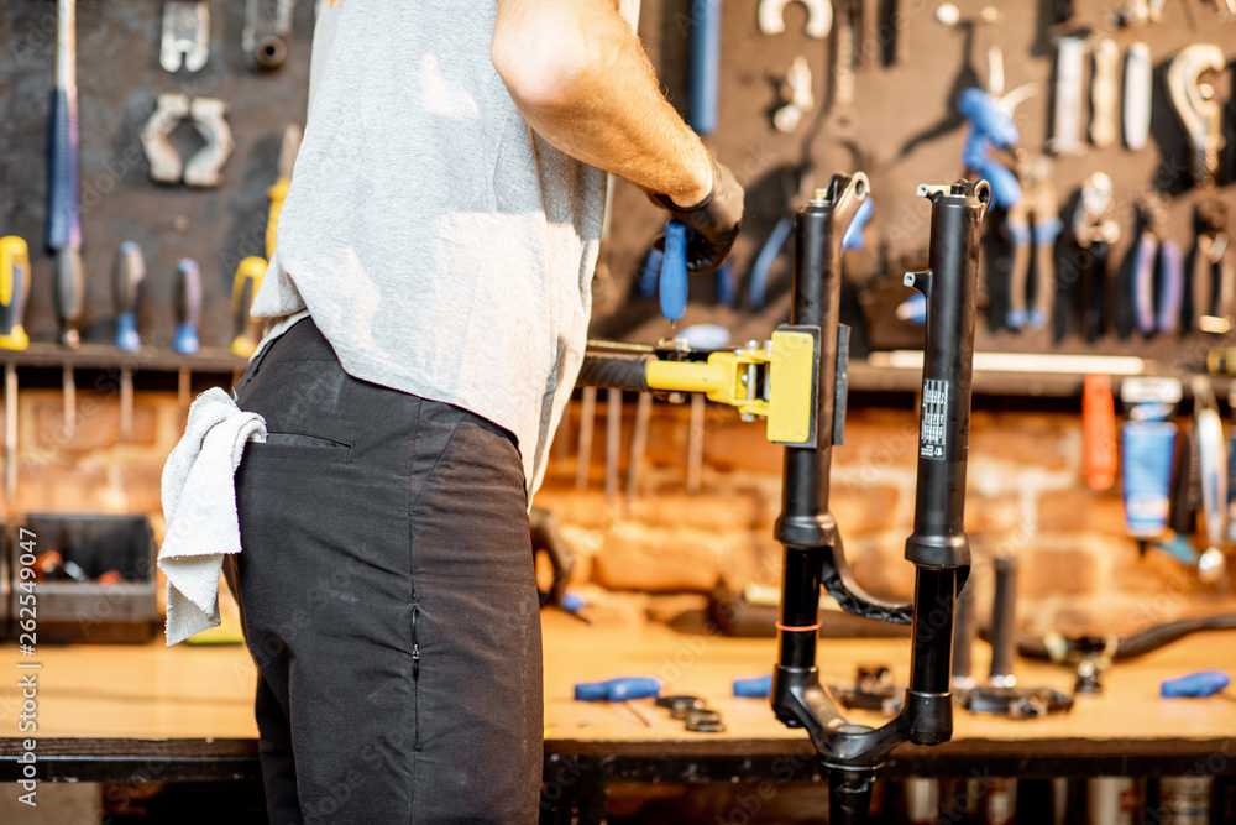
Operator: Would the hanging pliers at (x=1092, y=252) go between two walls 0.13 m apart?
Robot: Yes.
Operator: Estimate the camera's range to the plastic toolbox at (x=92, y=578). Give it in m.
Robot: 2.175 m.
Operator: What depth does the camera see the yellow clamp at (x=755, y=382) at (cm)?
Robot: 165.7 cm.
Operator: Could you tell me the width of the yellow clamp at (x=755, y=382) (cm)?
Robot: 10.0 cm.
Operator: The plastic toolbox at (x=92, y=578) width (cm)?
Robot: 20.4 cm.
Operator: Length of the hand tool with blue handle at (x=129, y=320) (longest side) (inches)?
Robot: 10.0 in.
